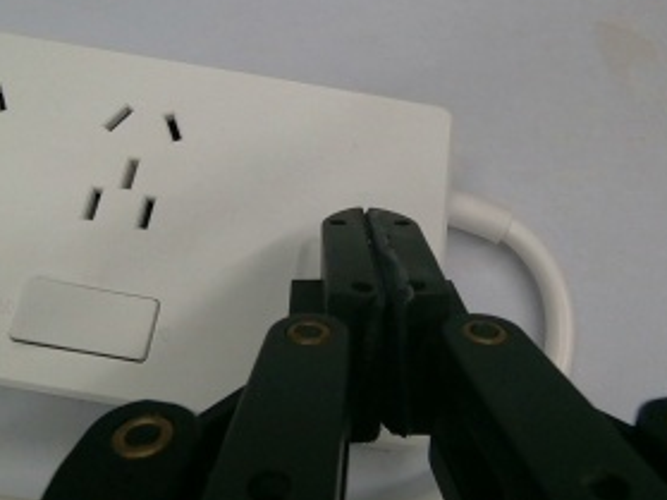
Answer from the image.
Which one is closer up, the surface at (665, 257) or the surface at (335, 163)?
the surface at (335, 163)
Of the two, the surface at (25, 10) and the surface at (228, 132), which one is farther back?
the surface at (25, 10)
how far is the surface at (524, 343) from the surface at (665, 257) in real life
I need it in centimeters.
10.9 centimetres
From this vantage point, how far off is the surface at (17, 166)? I need it in centimeters.
12.3 centimetres
